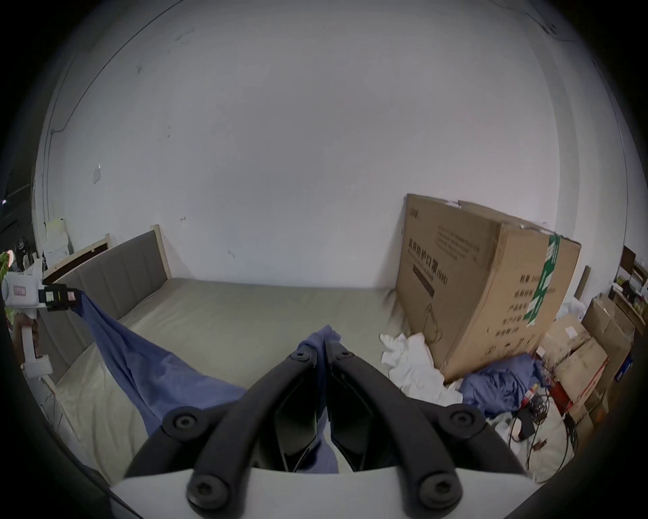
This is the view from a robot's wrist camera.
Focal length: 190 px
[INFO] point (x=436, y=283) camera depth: 54.4 cm
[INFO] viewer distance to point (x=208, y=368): 49.6 cm
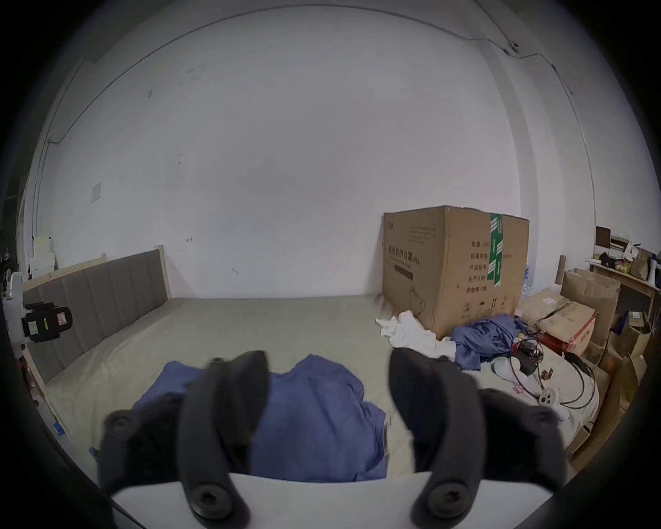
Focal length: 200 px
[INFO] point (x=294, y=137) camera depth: 100.0 cm
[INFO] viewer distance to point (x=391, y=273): 104.7 cm
